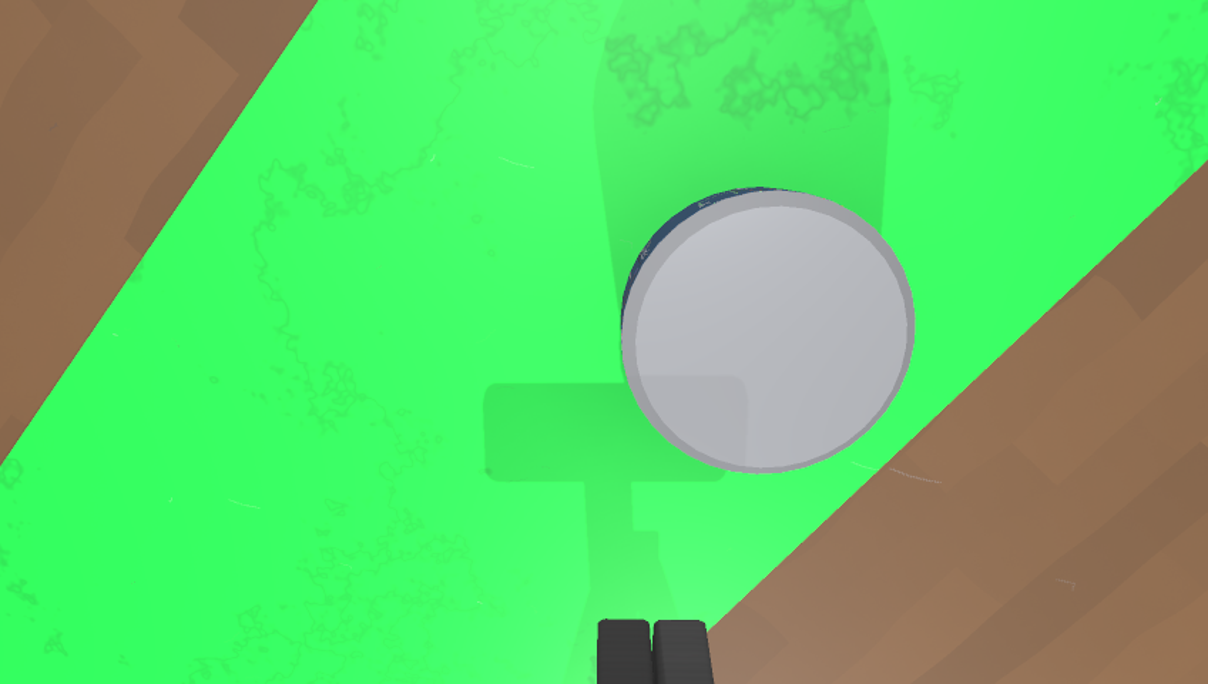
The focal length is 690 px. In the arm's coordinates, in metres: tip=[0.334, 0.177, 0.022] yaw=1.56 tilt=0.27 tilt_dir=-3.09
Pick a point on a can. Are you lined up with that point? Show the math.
Can: pixel (765, 329)
Spot straight below the gripper: (634, 409)
Gap right in the image ≈ 0.036 m
Gap up in the image ≈ 0.037 m
Image right, in the arm's axes = (cos(yaw), sin(yaw)) = (cos(1.56), sin(1.56)) = (0.011, 1.000)
Image up, in the arm's axes = (-sin(yaw), cos(yaw)) = (-1.000, 0.011)
Move = gap right × image right + gap up × image up = 0.036 × (0.011, 1.000) + 0.037 × (-1.000, 0.011) = (-0.037, 0.036) m
Target = tip + move = (0.334, 0.177) + (-0.037, 0.036) = (0.297, 0.213) m
Distance to move = √((-0.037)² + 0.036²) = 0.052 m
Lined up (within 0.02 m)? 0.052 ≥ 0.02, so no
